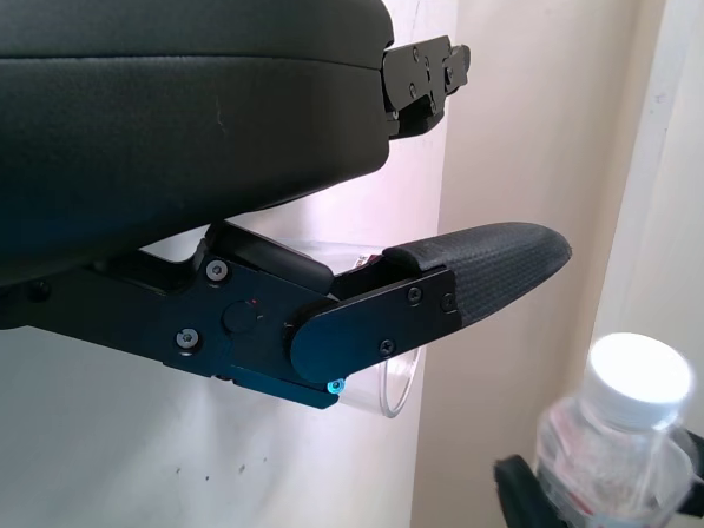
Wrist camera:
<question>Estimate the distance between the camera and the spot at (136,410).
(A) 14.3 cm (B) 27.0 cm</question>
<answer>(A) 14.3 cm</answer>
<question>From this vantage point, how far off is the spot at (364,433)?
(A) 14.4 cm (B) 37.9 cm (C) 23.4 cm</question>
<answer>(B) 37.9 cm</answer>
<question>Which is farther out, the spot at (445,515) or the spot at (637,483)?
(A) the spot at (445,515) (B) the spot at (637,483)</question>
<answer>(A) the spot at (445,515)</answer>
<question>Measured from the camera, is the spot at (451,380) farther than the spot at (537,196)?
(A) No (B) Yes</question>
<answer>(B) Yes</answer>
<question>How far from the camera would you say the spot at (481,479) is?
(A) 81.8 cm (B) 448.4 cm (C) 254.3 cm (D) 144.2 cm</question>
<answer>(A) 81.8 cm</answer>
